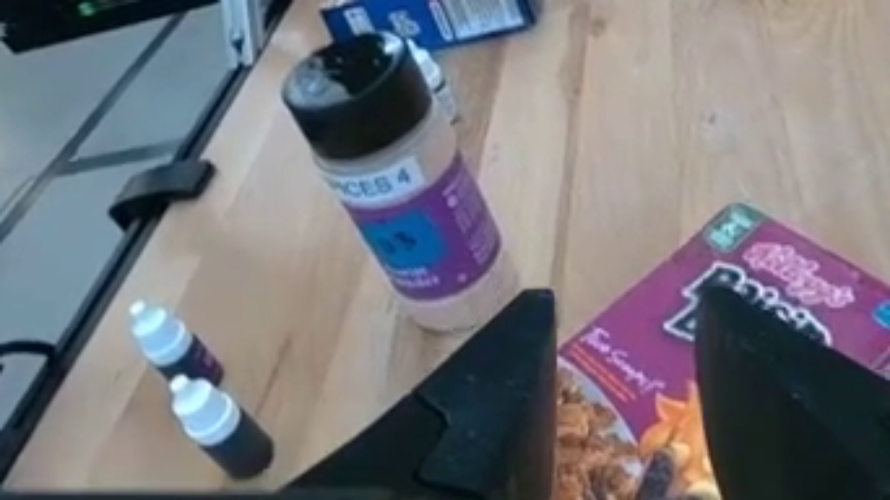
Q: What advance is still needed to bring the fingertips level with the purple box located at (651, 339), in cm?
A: 11.3
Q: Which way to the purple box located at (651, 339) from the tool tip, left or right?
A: right
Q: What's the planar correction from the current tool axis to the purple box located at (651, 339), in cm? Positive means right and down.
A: 2.1, 7.3
